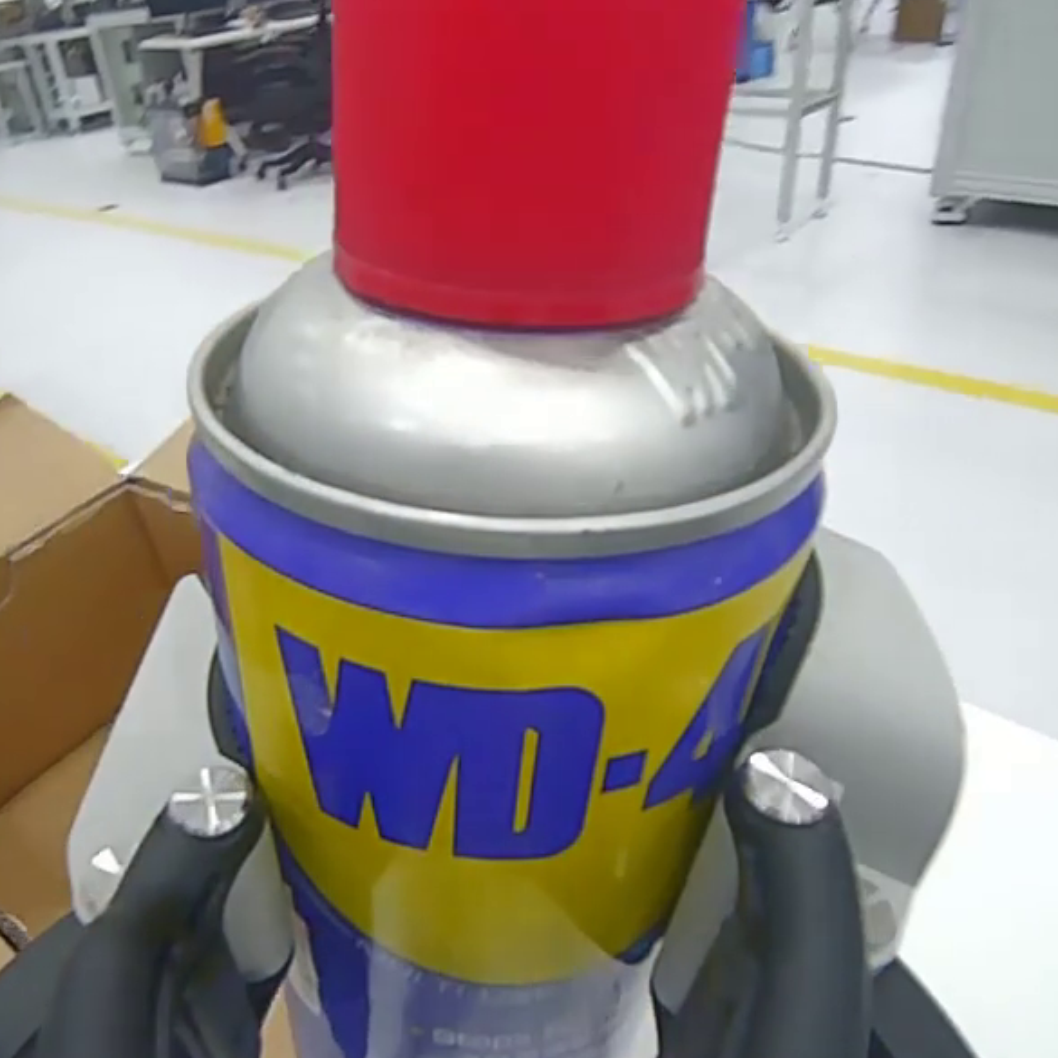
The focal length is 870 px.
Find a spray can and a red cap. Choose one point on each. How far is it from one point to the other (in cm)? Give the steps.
Spray can: pixel (510, 476), depth ≈ 6.7 cm
Red cap: pixel (534, 71), depth ≈ 6.0 cm
Offset across the image ≈ 2.8 cm
Depth offset = 6.7 − 6.0 = 0.7 cm
Straight-line distance = √(offset across the image² + depth offset²) = √(2.8² + 0.7²) = 2.9 cm
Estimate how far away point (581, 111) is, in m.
0.061
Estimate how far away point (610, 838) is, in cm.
8.6
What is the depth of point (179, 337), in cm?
285.4
